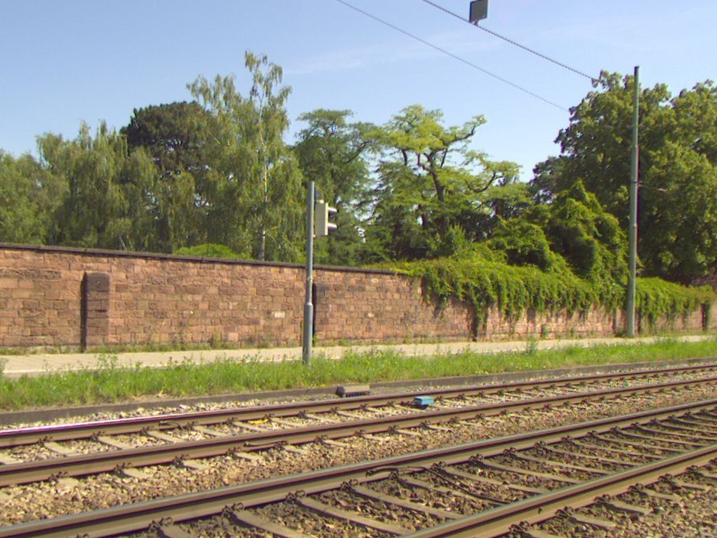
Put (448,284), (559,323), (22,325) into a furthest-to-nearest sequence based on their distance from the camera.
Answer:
1. (559,323)
2. (448,284)
3. (22,325)

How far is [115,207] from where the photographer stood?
4628cm

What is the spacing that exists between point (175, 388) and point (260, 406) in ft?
4.02

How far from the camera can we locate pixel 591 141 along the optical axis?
55.7 metres

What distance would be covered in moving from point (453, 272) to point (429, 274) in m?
1.06

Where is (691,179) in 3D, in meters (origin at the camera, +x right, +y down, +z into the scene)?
(19.35, -4.98, 50.35)

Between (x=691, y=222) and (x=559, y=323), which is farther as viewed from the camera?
(x=691, y=222)

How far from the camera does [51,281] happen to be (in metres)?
14.6

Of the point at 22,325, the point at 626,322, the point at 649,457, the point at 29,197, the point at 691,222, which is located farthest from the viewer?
the point at 29,197

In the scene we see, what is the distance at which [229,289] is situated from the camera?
18.2m

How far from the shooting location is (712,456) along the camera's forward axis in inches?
332

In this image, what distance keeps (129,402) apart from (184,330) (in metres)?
8.02

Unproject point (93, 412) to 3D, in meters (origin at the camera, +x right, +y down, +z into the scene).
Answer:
(-3.12, 1.63, 8.68)

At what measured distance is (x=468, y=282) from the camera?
25.7 metres

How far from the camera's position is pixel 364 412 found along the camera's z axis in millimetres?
10768

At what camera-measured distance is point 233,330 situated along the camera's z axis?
18197mm

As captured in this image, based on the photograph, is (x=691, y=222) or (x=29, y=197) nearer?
(x=691, y=222)

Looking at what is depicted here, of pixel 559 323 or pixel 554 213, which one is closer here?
pixel 559 323

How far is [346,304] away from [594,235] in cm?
1550

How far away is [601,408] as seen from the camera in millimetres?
12385

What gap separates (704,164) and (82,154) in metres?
37.0

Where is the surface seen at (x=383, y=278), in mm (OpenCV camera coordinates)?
(644, 277, 22724)

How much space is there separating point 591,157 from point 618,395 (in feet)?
154
